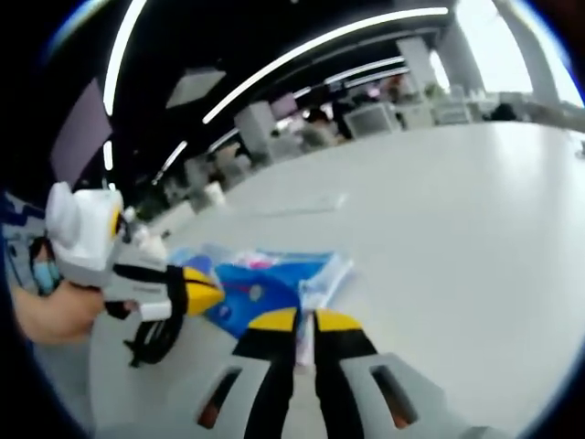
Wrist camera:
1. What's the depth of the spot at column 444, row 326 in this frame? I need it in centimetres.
9.0 cm
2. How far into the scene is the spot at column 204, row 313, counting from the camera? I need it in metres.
0.195 m
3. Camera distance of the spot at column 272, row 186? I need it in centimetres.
62.6 cm
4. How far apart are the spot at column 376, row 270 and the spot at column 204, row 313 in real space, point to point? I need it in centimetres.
19.9 cm
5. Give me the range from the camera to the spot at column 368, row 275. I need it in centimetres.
16.3 cm
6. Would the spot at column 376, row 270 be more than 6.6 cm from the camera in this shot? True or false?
true
